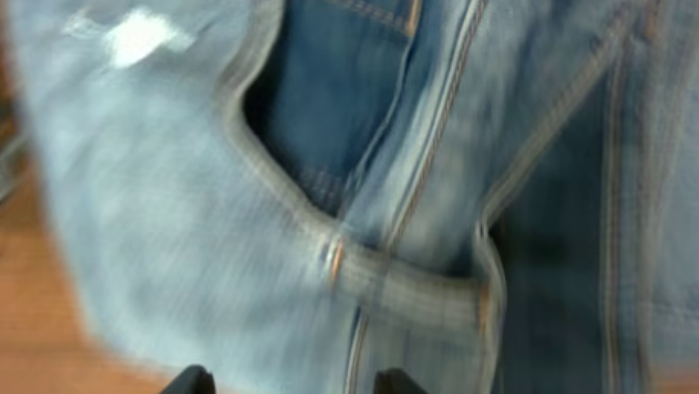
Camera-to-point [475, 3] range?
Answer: 0.174 m
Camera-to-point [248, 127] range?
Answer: 0.210 m
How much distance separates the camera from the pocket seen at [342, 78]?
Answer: 0.194 m
